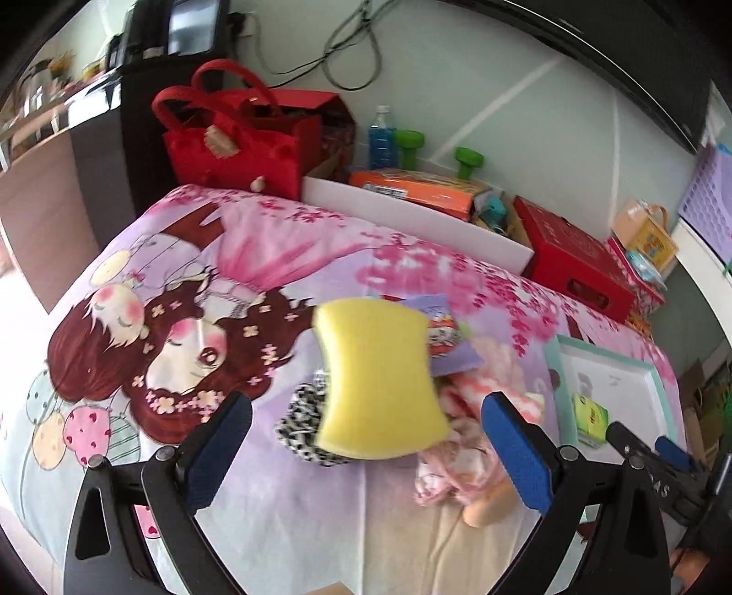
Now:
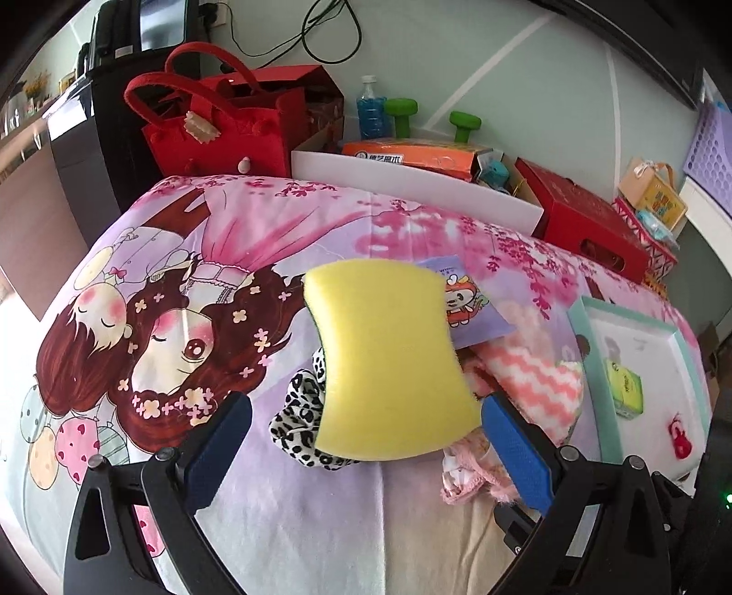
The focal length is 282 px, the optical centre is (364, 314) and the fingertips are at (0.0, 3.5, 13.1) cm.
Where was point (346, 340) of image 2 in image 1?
[346, 364]
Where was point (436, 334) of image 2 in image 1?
[417, 364]
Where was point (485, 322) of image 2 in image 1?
[460, 356]
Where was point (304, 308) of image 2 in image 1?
[307, 329]
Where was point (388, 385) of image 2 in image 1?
[379, 402]
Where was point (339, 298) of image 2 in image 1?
[343, 329]
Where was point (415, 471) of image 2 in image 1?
[393, 475]
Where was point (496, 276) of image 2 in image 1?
[480, 312]
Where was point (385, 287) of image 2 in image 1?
[380, 323]
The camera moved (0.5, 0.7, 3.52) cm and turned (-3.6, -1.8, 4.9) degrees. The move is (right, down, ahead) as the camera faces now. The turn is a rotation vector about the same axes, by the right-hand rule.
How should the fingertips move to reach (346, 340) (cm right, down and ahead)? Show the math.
In image 1: (346, 364)
Lens distortion: small
Corrected for the turn = (346, 364) rotated by (3.6, 1.8, -4.9) degrees = (359, 347)
Parallax in x = 359 - 346 = 13 px
Pixels from centre = 359 - 364 = -5 px
Depth = (focal length · move right - pixels from centre · move ahead) / parallax = (282 · 0.5 - (-5) · 3.52) / 13 = (141 - (-17.6)) / 13 = 158.6 / 13 = 12.2 cm
Right of the camera = (x - centre x) · depth / focal length = (346 - 364) · 12.2 / 282 = -0.8 cm
Down from the camera = (y - centre y) · depth / focal length = (340 - 314) · 12.2 / 282 = 1.1 cm
From the fingertips = (right, down, depth) - fingertips = (-0.8, 1.1, 12.2) - (0.0, 3.5, 13.1) = (-0.8, -2.4, -0.9) cm
Would the fingertips close on that exact spot? no
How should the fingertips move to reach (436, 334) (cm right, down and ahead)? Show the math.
In image 1: (417, 364)
Lens distortion: small
Corrected for the turn = (417, 364) rotated by (3.6, 1.8, -4.9) degrees = (429, 341)
Parallax in x = 429 - 436 = -7 px, too small to triangulate
Depth ≈ 12.9 cm
Right of the camera = (x - centre x) · depth / focal length = (436 - 364) · 12.9 / 282 = 3.3 cm
Down from the camera = (y - centre y) · depth / focal length = (334 - 314) · 12.9 / 282 = 0.9 cm
From the fingertips = (right, down, depth) - fingertips = (3.3, 0.9, 12.9) - (0.0, 3.5, 13.1) = (3.3, -2.6, -0.2) cm
Would the fingertips close on that exact spot? no
